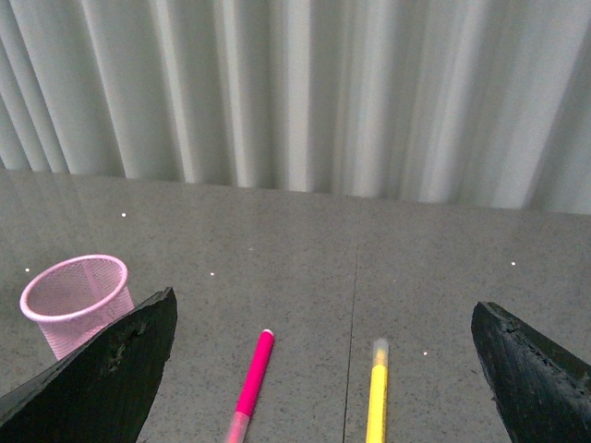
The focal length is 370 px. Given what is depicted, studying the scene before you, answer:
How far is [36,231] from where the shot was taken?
1.954 feet

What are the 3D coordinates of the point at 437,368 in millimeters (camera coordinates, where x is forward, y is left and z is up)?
(368, -142, -144)

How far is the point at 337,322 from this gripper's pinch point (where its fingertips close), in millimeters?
336

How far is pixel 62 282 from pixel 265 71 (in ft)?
1.54

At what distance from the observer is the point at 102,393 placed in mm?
68

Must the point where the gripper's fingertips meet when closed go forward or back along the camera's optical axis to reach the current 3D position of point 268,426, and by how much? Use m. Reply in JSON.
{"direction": "forward", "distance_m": 0.216}

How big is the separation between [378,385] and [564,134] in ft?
1.78

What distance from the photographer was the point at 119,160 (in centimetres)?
80.4

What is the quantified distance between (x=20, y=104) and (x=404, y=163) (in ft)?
2.54

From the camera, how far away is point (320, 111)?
2.122 feet

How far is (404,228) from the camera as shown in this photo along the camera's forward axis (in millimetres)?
602

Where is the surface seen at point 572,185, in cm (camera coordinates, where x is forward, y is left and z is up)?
(63.8, -48.4, 7.0)

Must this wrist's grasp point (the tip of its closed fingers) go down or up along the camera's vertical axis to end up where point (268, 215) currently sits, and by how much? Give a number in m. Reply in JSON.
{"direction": "up", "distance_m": 0.041}

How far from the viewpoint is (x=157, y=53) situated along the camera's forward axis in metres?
0.67

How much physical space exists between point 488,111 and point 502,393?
637 millimetres

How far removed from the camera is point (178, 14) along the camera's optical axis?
605mm

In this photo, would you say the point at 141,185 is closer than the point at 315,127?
No

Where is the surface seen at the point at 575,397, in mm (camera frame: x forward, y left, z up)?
(67, -52, -32)

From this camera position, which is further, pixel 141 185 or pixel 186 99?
pixel 141 185

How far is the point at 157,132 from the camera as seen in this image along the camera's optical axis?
74.8 centimetres

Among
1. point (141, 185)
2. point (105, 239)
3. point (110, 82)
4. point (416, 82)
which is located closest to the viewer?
point (105, 239)

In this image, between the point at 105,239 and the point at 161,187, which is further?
the point at 161,187

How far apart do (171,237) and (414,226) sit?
15.47 inches

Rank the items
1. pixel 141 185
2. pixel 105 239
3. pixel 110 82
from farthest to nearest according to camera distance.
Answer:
pixel 141 185 > pixel 110 82 > pixel 105 239

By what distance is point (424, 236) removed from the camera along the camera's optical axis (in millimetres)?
579

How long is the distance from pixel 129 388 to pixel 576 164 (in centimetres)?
76.0

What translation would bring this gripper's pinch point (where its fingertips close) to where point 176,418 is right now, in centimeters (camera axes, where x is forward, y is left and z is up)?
(22.2, 11.3, -14.8)
